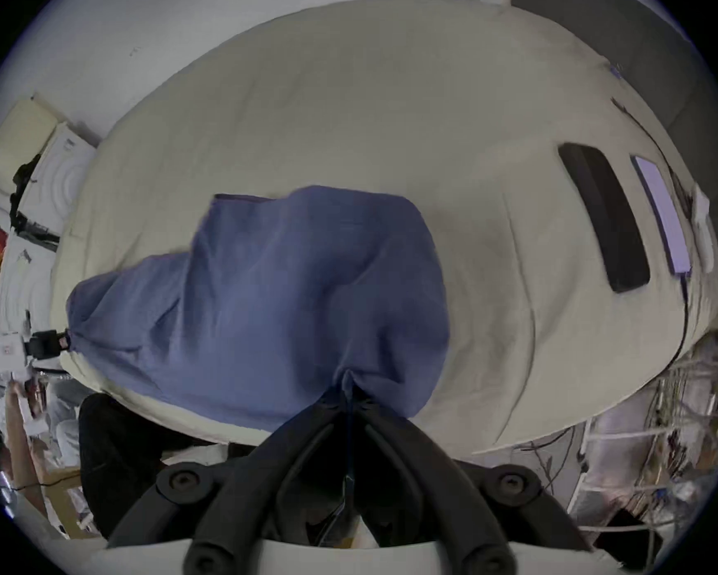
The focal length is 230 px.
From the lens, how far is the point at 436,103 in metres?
0.174

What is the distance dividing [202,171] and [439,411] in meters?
0.325

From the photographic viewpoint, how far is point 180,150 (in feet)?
0.763

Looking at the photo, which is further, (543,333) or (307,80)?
(307,80)

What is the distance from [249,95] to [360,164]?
0.771 ft

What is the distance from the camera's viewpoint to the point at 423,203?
0.157 metres

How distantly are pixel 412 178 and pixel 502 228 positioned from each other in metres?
0.077

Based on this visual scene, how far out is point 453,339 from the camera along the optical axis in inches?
5.43

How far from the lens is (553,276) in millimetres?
132

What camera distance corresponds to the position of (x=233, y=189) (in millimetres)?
191

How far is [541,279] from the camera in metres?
0.133

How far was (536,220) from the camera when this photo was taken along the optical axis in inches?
5.54

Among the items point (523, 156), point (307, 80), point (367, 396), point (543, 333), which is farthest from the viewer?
point (307, 80)

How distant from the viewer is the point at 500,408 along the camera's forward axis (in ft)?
0.410

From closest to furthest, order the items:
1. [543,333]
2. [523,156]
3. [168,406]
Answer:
[543,333]
[523,156]
[168,406]

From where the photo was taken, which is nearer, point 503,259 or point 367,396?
point 367,396

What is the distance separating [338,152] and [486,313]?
170 mm

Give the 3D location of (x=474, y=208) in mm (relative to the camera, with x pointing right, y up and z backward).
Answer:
(84, 57, -151)

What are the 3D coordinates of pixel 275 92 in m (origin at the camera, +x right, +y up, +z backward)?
(-0.106, 0.252, -0.219)

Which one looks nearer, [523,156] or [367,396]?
[367,396]

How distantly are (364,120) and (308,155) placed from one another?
63 mm

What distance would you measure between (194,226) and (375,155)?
0.612ft

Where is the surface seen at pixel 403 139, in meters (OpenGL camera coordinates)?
(0.039, 0.125, -0.171)
